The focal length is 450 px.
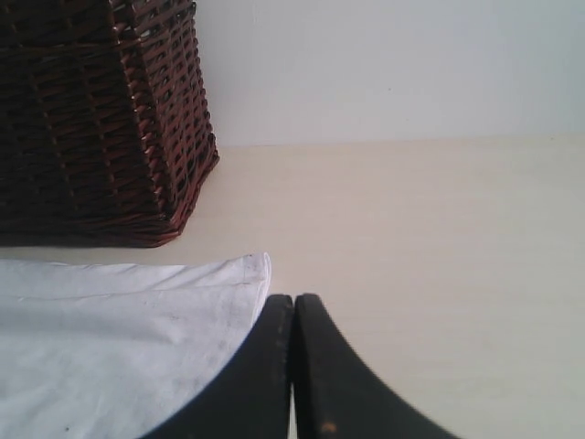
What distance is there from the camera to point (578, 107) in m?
0.61

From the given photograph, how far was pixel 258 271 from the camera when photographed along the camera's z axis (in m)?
0.41

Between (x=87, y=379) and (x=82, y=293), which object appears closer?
(x=87, y=379)

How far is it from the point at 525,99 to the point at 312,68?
0.29 m

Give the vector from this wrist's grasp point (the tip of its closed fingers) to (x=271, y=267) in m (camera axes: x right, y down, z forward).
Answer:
(-0.018, 0.029, 0.300)

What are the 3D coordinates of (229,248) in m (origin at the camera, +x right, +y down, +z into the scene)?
(-0.061, 0.047, 0.450)

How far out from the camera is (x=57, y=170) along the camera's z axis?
0.43m

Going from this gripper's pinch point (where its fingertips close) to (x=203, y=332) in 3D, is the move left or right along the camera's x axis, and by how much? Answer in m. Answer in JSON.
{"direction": "left", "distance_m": 0.068}

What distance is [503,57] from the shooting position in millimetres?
579

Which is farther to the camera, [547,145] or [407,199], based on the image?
[547,145]

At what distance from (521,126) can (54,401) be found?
24.67 inches

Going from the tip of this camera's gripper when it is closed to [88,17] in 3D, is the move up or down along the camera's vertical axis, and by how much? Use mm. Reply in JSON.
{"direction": "up", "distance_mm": 176}

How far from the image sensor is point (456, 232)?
45.6 cm

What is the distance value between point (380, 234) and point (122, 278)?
0.25 meters

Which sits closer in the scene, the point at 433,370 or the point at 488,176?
the point at 433,370

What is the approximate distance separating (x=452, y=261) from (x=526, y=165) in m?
0.24

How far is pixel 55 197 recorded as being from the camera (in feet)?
1.46

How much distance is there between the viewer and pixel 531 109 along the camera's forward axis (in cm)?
61.6

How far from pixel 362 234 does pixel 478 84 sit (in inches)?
11.53

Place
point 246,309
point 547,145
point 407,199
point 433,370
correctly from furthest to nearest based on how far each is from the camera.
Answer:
point 547,145 → point 407,199 → point 246,309 → point 433,370

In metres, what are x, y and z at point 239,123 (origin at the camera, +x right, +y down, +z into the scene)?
(-0.074, -0.112, 0.649)

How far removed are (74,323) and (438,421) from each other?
0.916 ft

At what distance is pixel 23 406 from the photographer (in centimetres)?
30.1

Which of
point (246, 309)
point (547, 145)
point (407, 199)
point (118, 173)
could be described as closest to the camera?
point (246, 309)

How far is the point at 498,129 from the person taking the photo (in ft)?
2.08

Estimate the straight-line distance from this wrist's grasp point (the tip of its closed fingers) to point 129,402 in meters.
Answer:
0.23

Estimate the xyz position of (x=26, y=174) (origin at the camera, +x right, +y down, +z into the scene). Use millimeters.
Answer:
(-251, -26, 431)
